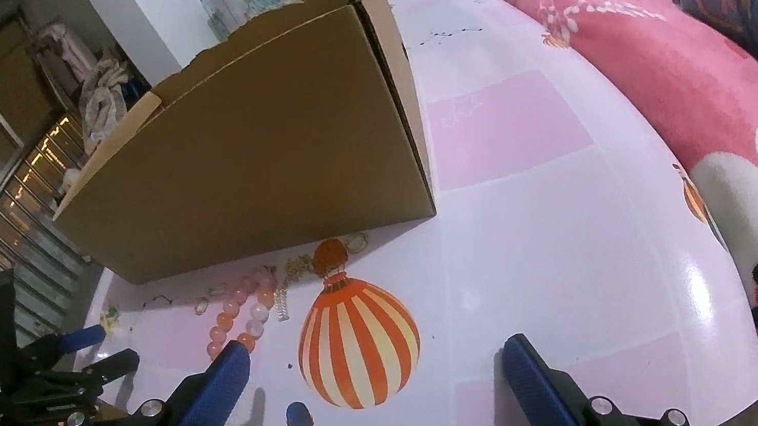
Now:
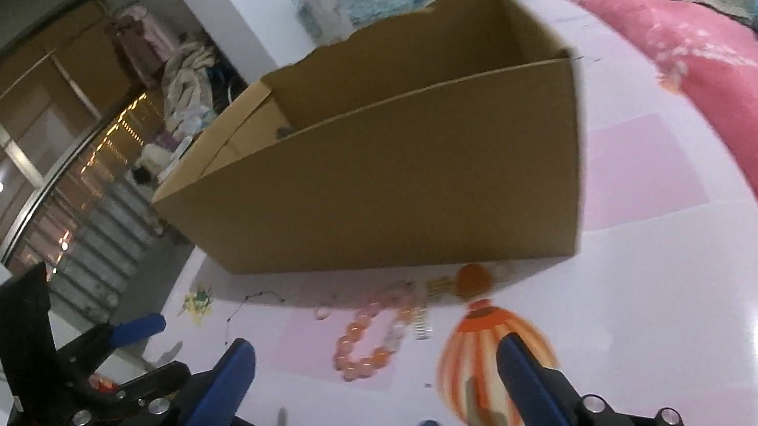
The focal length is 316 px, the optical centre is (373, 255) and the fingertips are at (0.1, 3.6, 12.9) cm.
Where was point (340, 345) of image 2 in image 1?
[212, 336]
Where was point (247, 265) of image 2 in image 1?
[142, 273]
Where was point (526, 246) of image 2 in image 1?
[380, 213]
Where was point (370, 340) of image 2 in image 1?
[237, 328]
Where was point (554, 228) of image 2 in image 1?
[401, 187]
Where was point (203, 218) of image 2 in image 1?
[96, 229]
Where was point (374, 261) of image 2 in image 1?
[239, 250]
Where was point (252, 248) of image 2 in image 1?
[142, 254]
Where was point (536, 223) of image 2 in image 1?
[382, 185]
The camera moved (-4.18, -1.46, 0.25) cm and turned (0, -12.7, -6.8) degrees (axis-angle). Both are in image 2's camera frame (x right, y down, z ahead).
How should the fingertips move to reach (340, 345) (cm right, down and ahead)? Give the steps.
Match in image 1: (212, 336)
Lens distortion: too large to triangulate
Depth ≈ 18.8 cm
Right of the camera ≈ -2.1 cm
Down from the camera ≈ 5.5 cm
From the fingertips = (right, down, depth) - fingertips = (-2.1, 5.5, 18.8) - (0.1, 3.6, 12.9) = (-2.2, 1.9, 5.9) cm
If I closed now, would that point be between the fingertips? no
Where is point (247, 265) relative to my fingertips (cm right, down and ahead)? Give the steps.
Match in image 1: (142, 273)
Lens distortion: too large to triangulate
Depth ≈ 25.9 cm
Right of the camera ≈ -11.0 cm
Down from the camera ≈ 0.9 cm
From the fingertips = (right, down, depth) - fingertips = (-11.0, 0.9, 25.9) - (0.1, 3.6, 12.9) = (-11.1, -2.7, 13.0) cm
If I closed now, would that point be between the fingertips? no
